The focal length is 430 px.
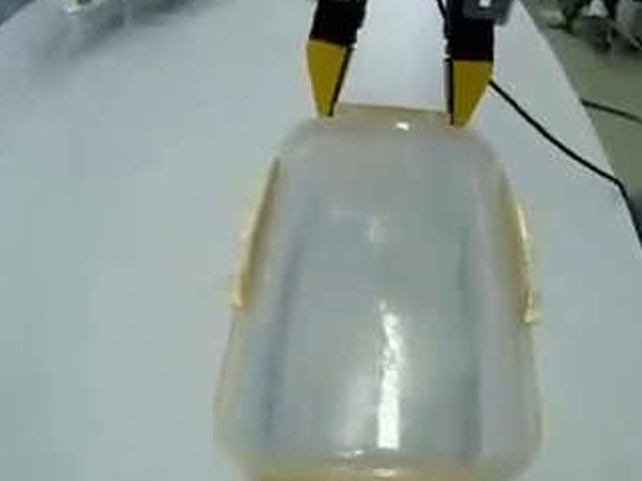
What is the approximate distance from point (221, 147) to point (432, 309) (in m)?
0.21

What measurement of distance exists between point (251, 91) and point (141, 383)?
276mm

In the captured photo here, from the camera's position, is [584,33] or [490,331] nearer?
[490,331]

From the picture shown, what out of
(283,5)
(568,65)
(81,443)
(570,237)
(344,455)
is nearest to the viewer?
(344,455)

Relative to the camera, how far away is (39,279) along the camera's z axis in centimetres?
26.1

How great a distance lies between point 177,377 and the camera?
0.21 metres

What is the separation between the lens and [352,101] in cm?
36.4

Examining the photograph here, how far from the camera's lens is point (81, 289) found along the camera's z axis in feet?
0.83

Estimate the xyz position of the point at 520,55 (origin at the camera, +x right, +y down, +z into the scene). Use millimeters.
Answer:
(230, -235, 441)

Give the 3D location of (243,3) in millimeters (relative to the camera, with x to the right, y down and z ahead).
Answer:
(-124, -347, 544)

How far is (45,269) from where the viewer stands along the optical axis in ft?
0.87

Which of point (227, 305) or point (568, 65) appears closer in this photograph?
point (227, 305)

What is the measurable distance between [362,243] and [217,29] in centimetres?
40.8

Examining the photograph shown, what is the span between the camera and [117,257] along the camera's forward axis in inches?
10.52

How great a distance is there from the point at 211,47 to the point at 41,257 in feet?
1.00

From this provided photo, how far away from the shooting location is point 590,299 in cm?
23.2

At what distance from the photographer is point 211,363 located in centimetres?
21.8

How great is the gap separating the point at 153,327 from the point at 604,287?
0.950 feet

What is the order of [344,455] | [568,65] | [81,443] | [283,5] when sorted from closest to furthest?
[344,455] < [81,443] < [283,5] < [568,65]

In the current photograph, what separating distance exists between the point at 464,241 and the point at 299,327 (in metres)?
0.10

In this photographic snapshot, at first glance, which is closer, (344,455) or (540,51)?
(344,455)

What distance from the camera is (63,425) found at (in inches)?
7.73

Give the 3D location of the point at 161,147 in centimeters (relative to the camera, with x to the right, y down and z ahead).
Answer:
(-13.6, -8.0, 33.6)
